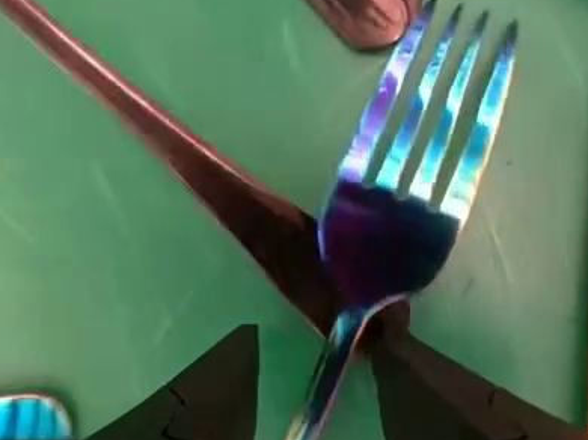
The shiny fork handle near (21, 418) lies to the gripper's left.
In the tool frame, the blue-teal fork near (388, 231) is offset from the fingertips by 1.5 cm to the right, 2.5 cm up and 0.6 cm forward.
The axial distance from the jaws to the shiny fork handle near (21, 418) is 0.6 cm.
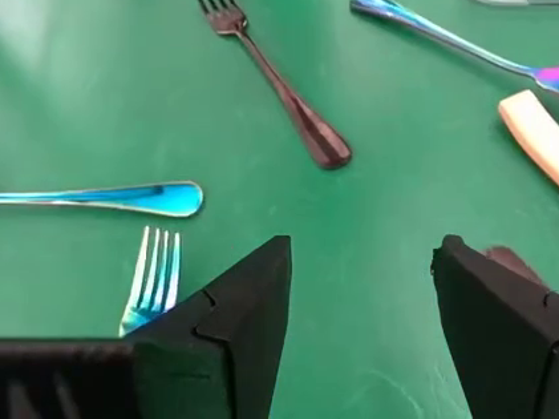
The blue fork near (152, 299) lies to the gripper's left.
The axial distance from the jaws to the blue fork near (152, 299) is 6.8 cm.
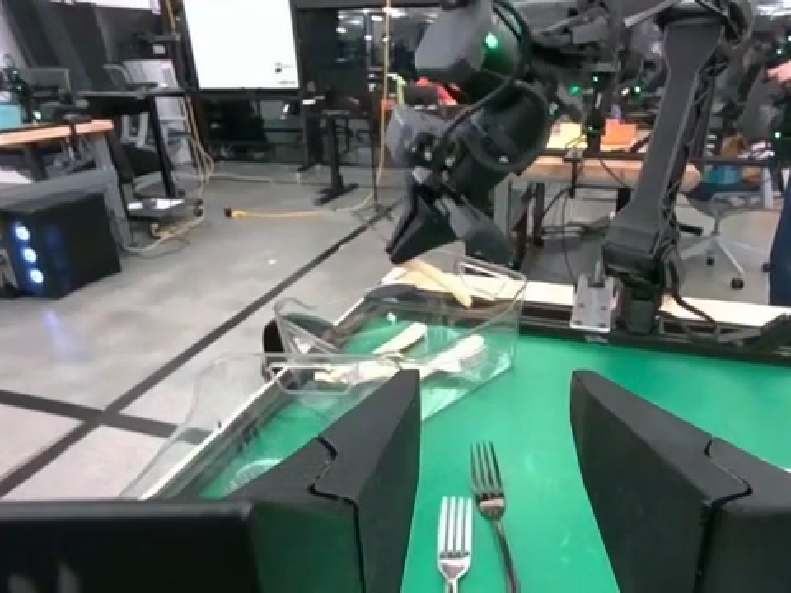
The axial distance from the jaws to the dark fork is 27.2 cm.
